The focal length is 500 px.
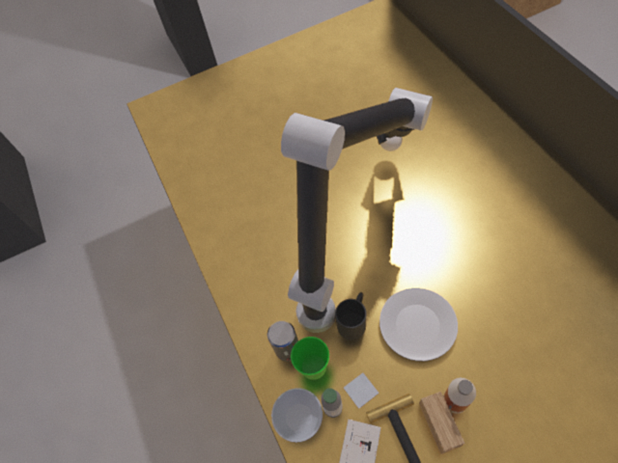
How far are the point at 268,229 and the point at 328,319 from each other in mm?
343

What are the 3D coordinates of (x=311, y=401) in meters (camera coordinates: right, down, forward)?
(0.006, 0.401, 1.166)

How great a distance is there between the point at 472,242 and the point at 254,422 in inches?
42.38

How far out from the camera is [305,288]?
3.644 ft

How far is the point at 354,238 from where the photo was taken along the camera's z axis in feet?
4.59

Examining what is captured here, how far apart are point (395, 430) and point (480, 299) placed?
0.40m

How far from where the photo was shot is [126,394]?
6.446 ft

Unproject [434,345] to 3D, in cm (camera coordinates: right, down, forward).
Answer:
(30.6, 28.0, 121.5)

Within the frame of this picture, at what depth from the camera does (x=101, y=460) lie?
1848 millimetres

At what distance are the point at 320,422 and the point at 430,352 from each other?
0.31 m

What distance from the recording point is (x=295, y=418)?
1.16m

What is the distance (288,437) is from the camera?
1121 mm

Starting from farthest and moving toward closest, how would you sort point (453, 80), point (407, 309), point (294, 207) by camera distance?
point (453, 80) > point (294, 207) > point (407, 309)

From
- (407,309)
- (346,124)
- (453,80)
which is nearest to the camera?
(346,124)

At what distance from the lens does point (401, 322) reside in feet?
4.13

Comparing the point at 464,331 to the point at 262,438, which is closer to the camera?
the point at 464,331

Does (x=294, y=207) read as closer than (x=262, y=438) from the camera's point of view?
Yes

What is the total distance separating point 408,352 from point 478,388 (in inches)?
6.94

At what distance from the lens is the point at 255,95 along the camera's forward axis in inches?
67.86

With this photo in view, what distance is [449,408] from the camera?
44.45 inches

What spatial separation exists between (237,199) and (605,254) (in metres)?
1.03

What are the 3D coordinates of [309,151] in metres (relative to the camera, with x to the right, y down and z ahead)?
(0.001, -0.130, 0.809)

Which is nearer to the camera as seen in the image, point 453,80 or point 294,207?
point 294,207
